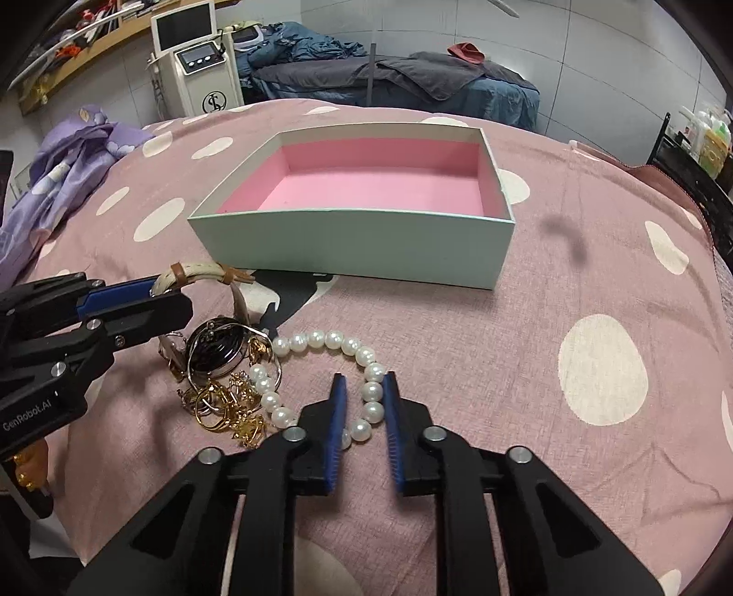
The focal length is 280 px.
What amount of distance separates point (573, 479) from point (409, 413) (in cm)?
8.6

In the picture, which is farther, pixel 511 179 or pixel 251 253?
pixel 511 179

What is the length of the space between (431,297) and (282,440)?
0.360 feet

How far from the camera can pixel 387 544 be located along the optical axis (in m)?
0.078

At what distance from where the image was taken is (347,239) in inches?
5.73

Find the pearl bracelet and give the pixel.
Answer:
(320,366)

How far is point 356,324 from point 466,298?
63 millimetres

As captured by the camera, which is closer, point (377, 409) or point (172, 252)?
point (377, 409)

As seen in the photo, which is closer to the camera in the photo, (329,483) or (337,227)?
(329,483)

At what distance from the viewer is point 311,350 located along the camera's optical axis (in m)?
0.141

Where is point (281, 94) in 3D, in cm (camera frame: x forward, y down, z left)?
(112.2, -113.7, 44.7)

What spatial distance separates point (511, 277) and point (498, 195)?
0.051m

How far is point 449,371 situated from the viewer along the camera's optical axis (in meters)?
0.126

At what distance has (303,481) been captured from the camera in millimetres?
64

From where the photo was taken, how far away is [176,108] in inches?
34.80

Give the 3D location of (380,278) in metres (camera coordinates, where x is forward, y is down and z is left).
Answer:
(0.166, -0.018, -0.009)

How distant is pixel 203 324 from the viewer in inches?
5.52

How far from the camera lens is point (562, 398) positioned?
4.19 inches
